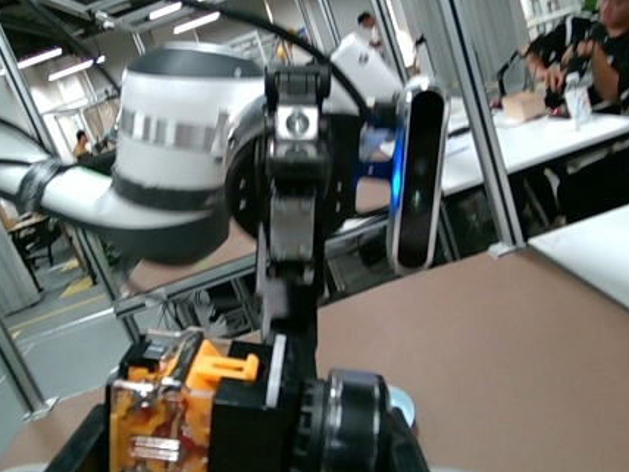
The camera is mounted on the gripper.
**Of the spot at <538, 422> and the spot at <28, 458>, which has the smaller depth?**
the spot at <538, 422>

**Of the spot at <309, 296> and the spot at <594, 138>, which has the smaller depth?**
the spot at <309, 296>

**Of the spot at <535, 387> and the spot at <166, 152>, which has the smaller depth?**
the spot at <166, 152>

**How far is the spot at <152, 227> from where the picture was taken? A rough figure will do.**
380 millimetres

